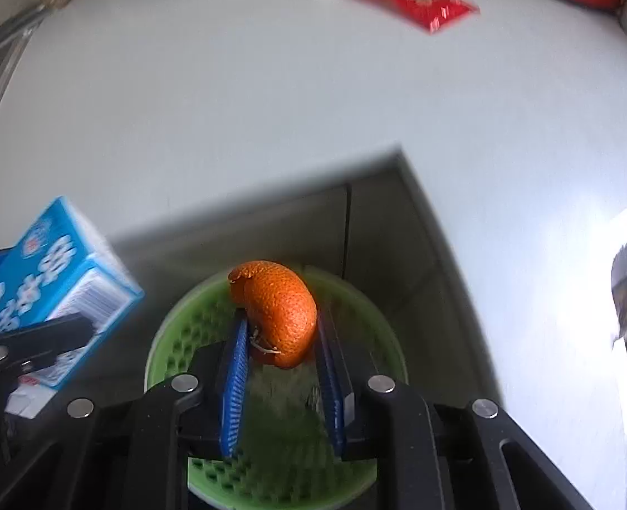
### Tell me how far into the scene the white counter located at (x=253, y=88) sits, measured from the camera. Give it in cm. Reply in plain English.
The white counter located at (x=253, y=88) lies at roughly 23.4 centimetres from the camera.

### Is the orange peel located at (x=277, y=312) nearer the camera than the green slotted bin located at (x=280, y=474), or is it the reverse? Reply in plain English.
Of the orange peel located at (x=277, y=312) and the green slotted bin located at (x=280, y=474), the one in front from the camera's view is the orange peel.

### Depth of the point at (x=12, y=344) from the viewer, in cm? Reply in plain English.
From where the picture was taken, the point at (x=12, y=344) is about 9.1 centimetres away.

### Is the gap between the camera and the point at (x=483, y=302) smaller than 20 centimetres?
yes

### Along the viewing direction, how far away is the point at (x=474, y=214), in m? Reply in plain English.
Relative to the camera, the point at (x=474, y=214) sits at a depth of 0.190 metres.

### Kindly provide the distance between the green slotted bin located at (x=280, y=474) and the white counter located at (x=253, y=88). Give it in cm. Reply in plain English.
Measured in 3D, the distance from the green slotted bin located at (x=280, y=474) to the white counter located at (x=253, y=88) is 43.1 centimetres.

